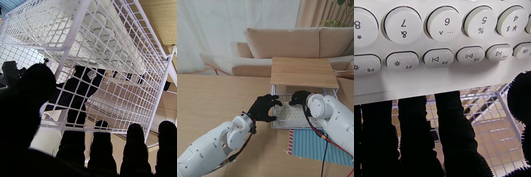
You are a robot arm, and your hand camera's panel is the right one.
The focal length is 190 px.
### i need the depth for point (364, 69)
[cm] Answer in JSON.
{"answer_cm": 8}

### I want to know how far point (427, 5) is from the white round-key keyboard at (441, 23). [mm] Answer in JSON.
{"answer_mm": 9}

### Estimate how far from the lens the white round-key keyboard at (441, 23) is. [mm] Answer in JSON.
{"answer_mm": 73}

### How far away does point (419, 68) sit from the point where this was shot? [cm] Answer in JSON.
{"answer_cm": 9}

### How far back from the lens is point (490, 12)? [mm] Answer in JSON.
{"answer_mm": 75}

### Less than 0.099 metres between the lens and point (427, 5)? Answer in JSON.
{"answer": true}

